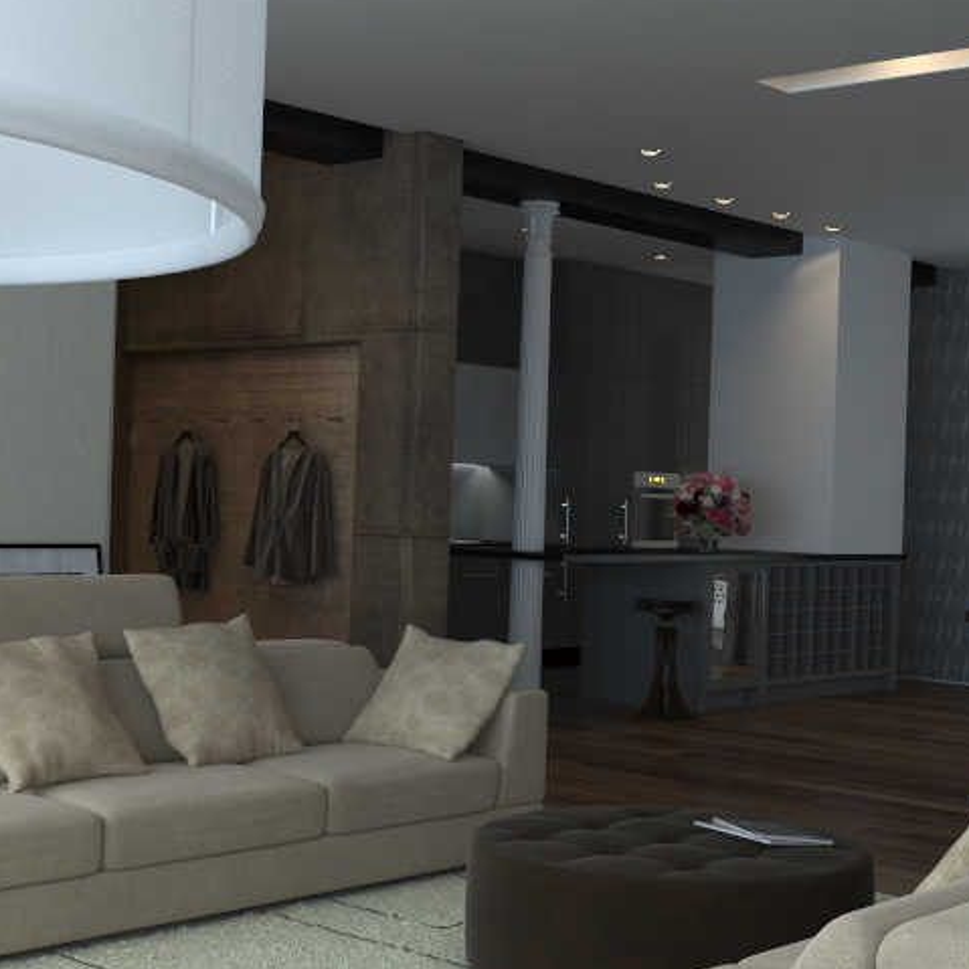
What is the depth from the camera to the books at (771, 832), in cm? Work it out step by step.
Edges: (693, 824), (832, 840)
Real size across the view: about 36.8 cm
Size in the image = sqrt((832 - 693)^2 + (840 - 824)^2) = 140 px
Focal length: about 1790 px
Distance from the camera = focal length * real size / size in the image = 1790 * 36.8 / 140 = 470.5 cm
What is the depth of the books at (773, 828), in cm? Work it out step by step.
Edges: (697, 824), (832, 840)
Real size across the view: about 35.8 cm
Size in the image = sqrt((832 - 697)^2 + (840 - 824)^2) = 136 px
Distance from the camera = focal length * real size / size in the image = 1790 * 35.8 / 136 = 471.2 cm
